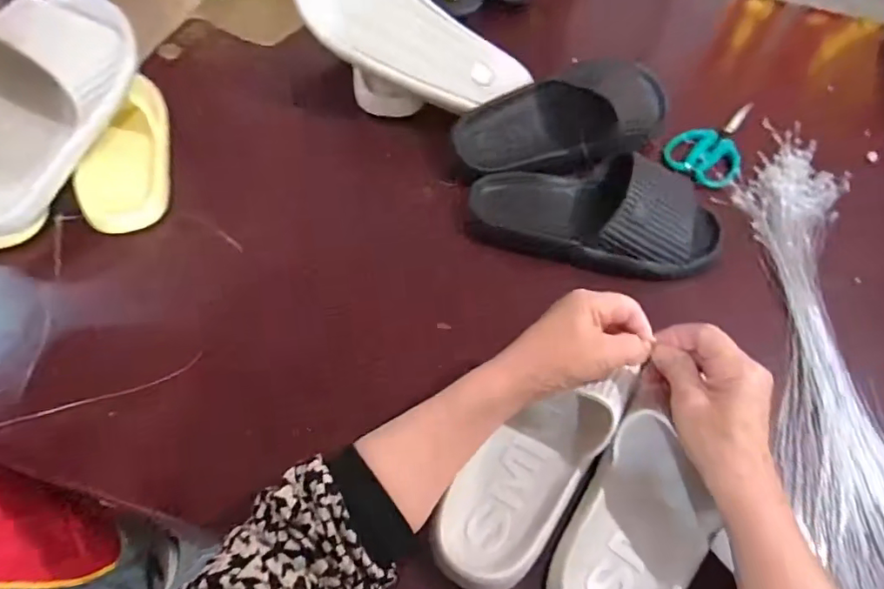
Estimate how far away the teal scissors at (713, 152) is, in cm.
63.6
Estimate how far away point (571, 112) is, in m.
0.55
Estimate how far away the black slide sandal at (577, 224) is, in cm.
53.7
